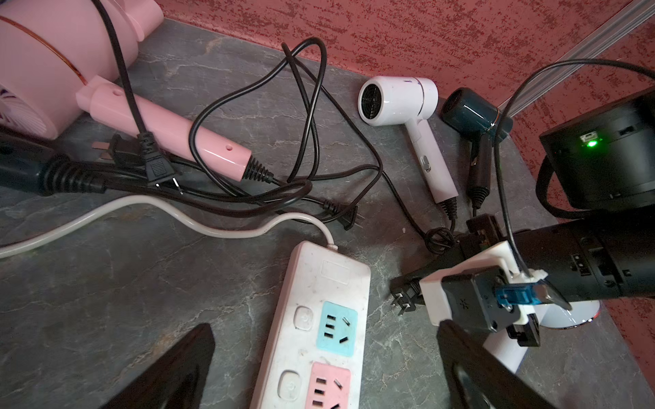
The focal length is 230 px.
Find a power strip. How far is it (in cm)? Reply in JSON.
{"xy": [310, 371], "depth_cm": 17.4}
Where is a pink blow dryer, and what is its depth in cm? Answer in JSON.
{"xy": [58, 63], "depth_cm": 16.5}
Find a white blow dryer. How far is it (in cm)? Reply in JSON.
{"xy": [396, 100], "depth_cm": 32.8}
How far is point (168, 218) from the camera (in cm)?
20.2
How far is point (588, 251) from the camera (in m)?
0.167
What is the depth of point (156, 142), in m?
0.194
